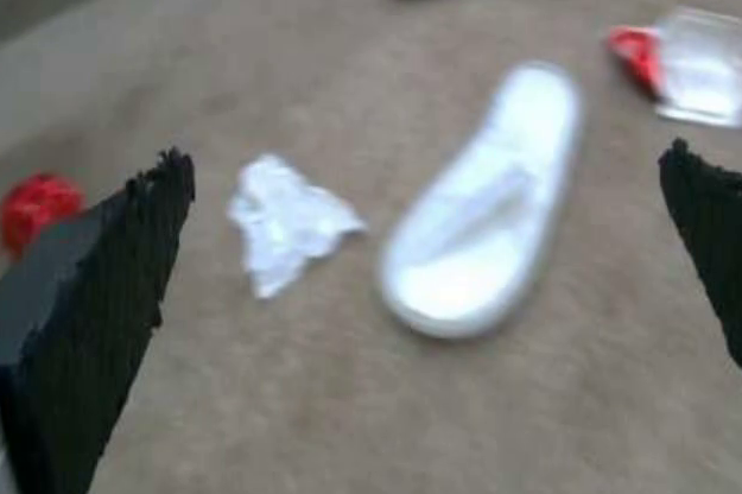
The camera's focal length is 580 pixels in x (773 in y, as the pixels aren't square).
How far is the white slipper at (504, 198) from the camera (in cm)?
49.9
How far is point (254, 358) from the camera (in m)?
0.423
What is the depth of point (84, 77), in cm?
63.4
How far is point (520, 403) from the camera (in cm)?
39.2
